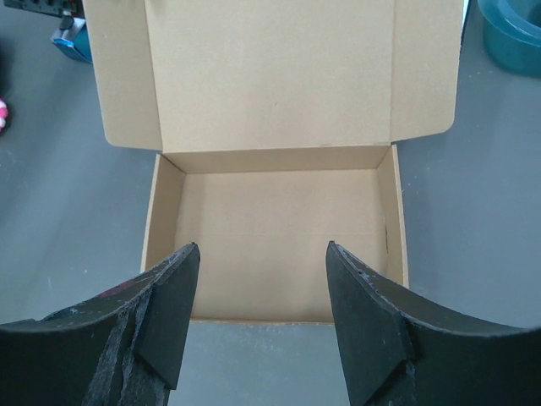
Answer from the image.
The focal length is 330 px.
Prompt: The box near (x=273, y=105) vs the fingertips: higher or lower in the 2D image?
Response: higher

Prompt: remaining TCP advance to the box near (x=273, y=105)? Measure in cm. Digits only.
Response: 22.2

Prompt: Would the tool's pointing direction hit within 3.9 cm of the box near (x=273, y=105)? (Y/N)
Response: N

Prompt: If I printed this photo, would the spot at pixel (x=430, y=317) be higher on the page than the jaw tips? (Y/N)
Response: N

